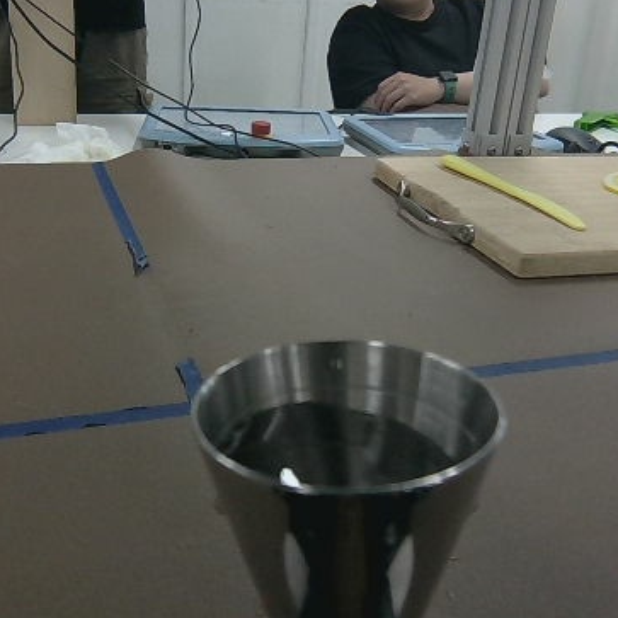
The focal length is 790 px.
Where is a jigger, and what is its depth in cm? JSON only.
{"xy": [348, 450], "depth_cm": 17.3}
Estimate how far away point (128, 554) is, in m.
0.262
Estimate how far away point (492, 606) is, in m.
0.251
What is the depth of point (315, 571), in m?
0.139
